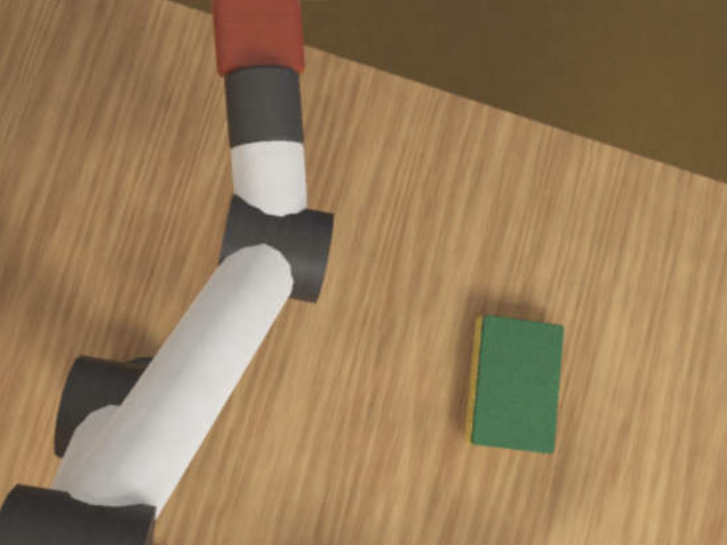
The sponge at (514,384) and the point at (46,517): which of them is farther from the lens? The more distant is the sponge at (514,384).
What distance separates the point at (491,19) from the camera? 1.525 metres from the camera.
Is the point at (312,8) further away from the camera than the point at (307,439)? Yep.
Estimate the camera's range to the point at (35,503). It's 0.368 metres away.
